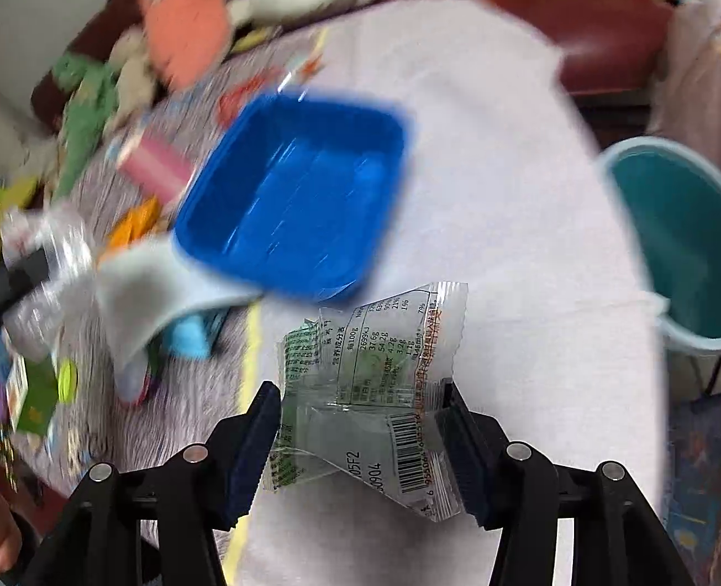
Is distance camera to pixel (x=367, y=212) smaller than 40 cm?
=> Yes.
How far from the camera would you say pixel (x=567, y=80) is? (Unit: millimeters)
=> 395 mm.
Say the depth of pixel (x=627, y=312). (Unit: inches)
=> 6.1 in.
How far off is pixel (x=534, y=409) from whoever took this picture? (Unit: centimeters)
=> 15.6 cm.
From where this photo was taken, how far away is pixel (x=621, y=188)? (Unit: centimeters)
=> 29.6 cm.
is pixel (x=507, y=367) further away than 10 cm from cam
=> Yes.
